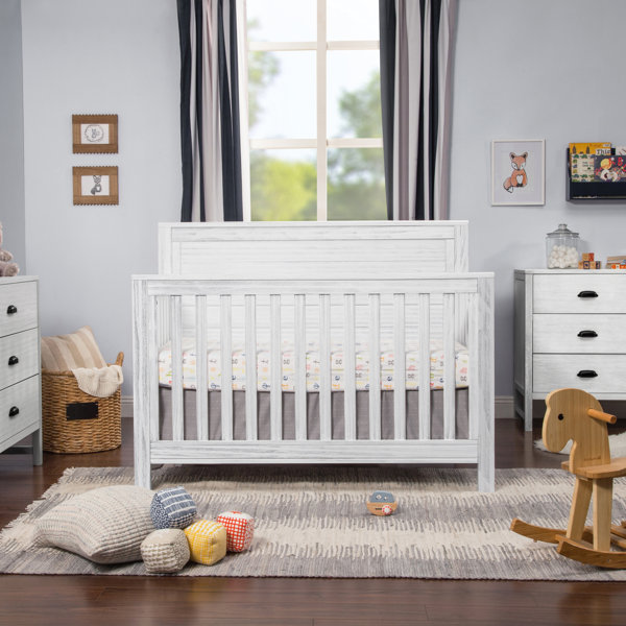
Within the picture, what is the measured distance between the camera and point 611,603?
5.12 ft

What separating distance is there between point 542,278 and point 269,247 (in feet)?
4.04

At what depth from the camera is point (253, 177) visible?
12.5ft

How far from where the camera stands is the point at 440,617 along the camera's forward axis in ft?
4.92

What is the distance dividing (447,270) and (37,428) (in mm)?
1732

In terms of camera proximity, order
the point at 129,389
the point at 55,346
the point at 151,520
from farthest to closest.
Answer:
1. the point at 129,389
2. the point at 55,346
3. the point at 151,520

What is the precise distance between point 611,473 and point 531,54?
254 cm

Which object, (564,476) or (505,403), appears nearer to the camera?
(564,476)

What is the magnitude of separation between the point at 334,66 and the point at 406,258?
1.30m

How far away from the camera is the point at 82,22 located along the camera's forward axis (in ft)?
11.9

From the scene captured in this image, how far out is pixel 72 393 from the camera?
2.95 metres

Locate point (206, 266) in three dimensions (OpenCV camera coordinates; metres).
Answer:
(-0.45, -0.20, 3.11)

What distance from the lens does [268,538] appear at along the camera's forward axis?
193 centimetres

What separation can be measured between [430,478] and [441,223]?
3.55 ft

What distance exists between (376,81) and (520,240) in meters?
1.10

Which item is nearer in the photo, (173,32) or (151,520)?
(151,520)

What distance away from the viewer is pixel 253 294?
2.38 m

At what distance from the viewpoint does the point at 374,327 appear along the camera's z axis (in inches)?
93.0

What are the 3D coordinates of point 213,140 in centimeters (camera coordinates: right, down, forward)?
(-48, -84, 355)

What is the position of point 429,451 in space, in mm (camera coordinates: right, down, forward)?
(377, 448, 2367)

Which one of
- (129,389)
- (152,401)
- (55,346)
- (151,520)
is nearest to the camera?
(151,520)

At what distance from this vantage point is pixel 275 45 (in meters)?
3.77
